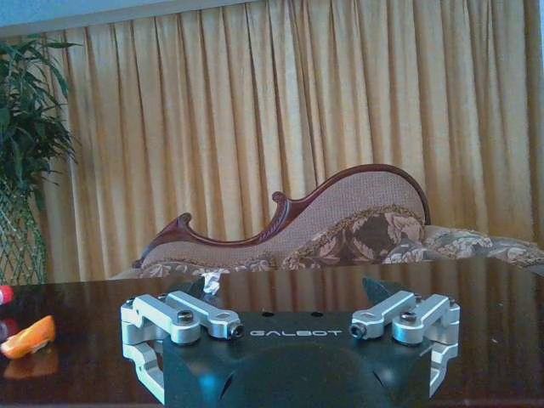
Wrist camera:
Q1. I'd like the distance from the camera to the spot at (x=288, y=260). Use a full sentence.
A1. In this image, the depth of the spot at (x=288, y=260) is roughly 1620mm.

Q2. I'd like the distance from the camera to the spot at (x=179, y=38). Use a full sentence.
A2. In this image, the depth of the spot at (x=179, y=38) is roughly 2443mm.

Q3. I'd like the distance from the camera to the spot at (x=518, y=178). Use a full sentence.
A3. In this image, the depth of the spot at (x=518, y=178) is roughly 2272mm.

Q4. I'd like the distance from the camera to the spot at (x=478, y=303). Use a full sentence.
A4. In this image, the depth of the spot at (x=478, y=303) is roughly 447mm.

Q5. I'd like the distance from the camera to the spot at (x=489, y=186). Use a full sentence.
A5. In this image, the depth of the spot at (x=489, y=186) is roughly 2274mm.

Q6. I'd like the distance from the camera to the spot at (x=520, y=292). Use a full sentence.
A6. In this image, the depth of the spot at (x=520, y=292) is roughly 476mm.

